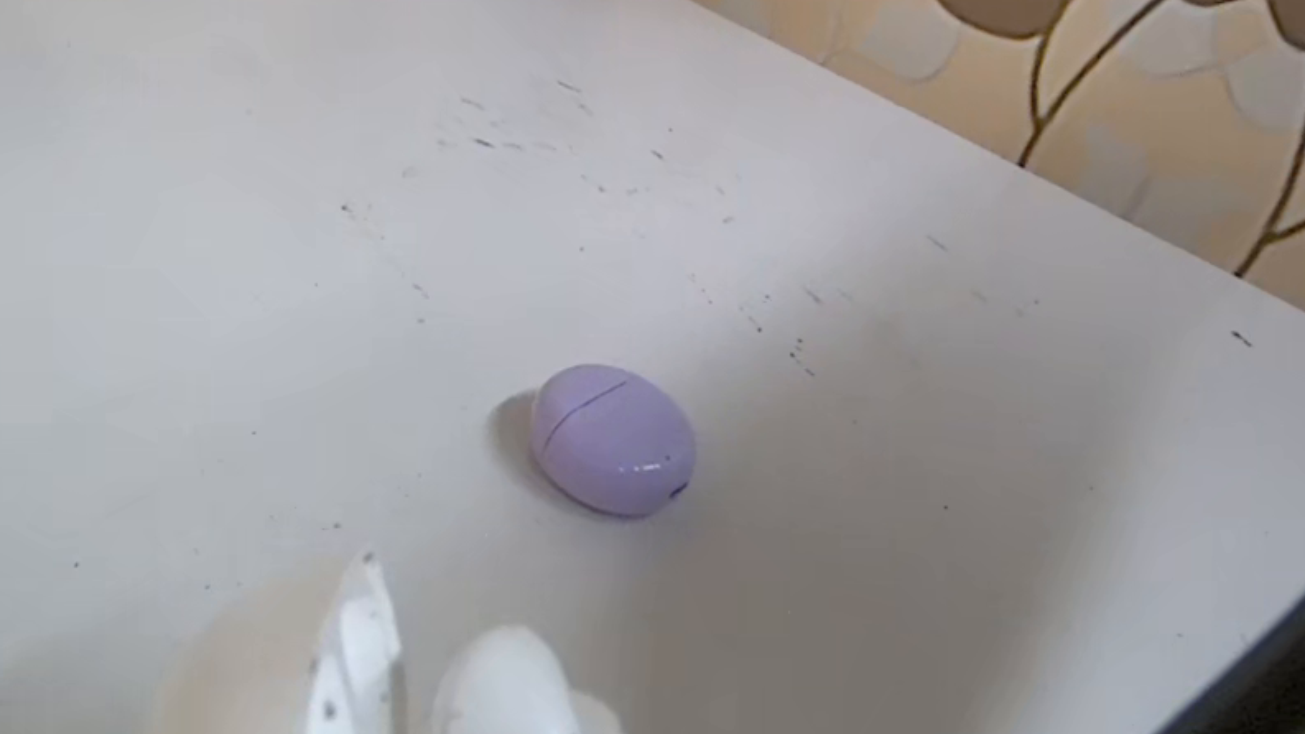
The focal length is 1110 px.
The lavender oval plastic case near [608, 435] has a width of 4.6cm.
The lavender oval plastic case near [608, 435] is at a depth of 30.9cm.
